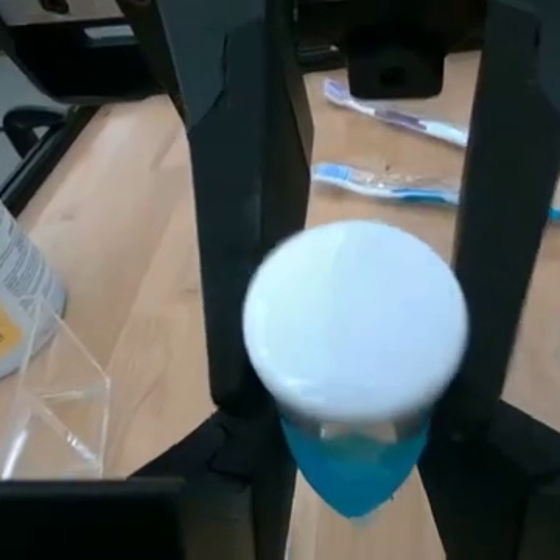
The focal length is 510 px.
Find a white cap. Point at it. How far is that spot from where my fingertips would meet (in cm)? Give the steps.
Where the fingertips would meet: pixel (351, 373), depth ≈ 11.0 cm
White cap: pixel (353, 321), depth ≈ 5.5 cm
Ahead = object depth - fingertip depth = 5.5 - 11.0 = -5.5 cm
Right of the fingertips ≈ -0.5 cm
Down from the fingertips ≈ -1.5 cm
Distance = √(ahead² + right² + down²) = √((-5.5)² + (-0.5)² + (-1.5)²) = 5.7 cm
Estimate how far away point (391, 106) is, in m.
0.46
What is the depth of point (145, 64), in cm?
12.7
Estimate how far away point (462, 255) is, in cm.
5.8
